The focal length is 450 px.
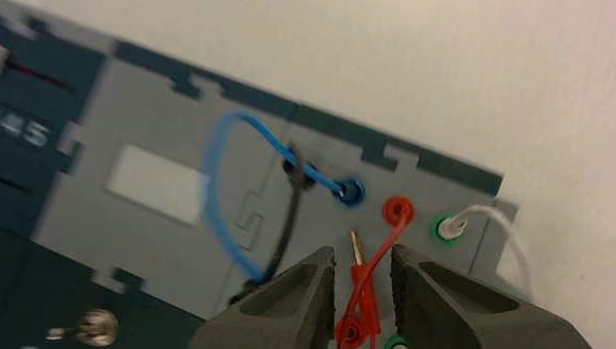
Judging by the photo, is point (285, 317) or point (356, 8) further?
point (356, 8)

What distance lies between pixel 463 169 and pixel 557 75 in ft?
0.446

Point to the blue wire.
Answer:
(209, 195)

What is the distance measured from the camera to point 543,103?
0.275 m

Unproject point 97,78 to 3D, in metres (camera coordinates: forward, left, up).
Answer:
(0.231, 0.104, 0.048)

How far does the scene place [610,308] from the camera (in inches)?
10.01

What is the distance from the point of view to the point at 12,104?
0.238m

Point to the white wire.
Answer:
(482, 210)

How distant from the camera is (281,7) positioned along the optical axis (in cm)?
31.3

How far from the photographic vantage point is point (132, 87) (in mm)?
227

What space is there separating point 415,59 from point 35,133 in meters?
0.222

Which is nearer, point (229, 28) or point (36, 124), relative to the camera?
point (36, 124)

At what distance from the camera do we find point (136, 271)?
0.216 metres

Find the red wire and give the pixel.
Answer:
[370,314]

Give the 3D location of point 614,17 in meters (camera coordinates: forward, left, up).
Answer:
(0.276, -0.196, 0.100)

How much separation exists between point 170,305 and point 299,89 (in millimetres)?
161

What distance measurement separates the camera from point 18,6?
0.244 metres

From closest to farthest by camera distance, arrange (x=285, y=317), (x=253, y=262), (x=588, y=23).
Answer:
1. (x=285, y=317)
2. (x=253, y=262)
3. (x=588, y=23)

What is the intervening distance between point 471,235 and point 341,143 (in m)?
0.070

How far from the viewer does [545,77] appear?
0.909 ft
